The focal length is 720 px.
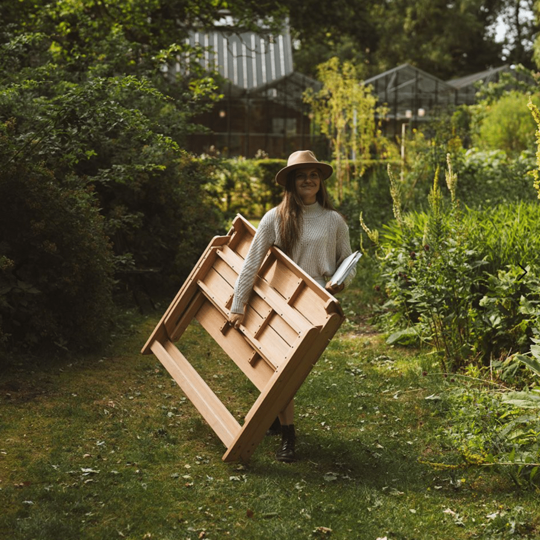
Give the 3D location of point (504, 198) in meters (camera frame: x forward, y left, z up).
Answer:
(8.22, -2.67, 0.82)

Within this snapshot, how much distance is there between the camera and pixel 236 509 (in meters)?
3.67

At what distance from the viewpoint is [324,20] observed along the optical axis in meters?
15.3

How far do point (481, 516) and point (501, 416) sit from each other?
0.88 m

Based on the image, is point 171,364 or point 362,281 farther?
point 362,281

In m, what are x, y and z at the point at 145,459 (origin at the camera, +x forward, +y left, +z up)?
(4.30, 0.74, -1.13)

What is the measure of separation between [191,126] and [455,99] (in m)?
17.3

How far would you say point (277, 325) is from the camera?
4164 mm

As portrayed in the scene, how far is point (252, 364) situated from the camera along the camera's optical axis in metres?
4.31

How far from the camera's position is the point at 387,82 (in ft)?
78.4

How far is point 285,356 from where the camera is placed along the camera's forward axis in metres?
3.98

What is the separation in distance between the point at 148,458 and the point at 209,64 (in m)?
10.1

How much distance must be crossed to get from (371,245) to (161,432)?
219 inches

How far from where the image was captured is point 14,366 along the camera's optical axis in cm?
568

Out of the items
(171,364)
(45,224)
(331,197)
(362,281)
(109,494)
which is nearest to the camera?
(109,494)

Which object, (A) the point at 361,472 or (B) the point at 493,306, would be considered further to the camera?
(B) the point at 493,306

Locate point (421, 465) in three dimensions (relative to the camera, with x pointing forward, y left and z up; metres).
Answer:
(4.25, -0.89, -1.15)

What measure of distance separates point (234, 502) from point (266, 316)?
1.08m

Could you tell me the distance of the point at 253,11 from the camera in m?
13.7

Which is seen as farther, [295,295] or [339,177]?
[339,177]

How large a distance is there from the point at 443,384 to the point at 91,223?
322cm

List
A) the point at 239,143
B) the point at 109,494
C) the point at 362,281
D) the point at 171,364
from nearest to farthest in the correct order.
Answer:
the point at 109,494, the point at 171,364, the point at 362,281, the point at 239,143

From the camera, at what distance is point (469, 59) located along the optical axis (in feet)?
149
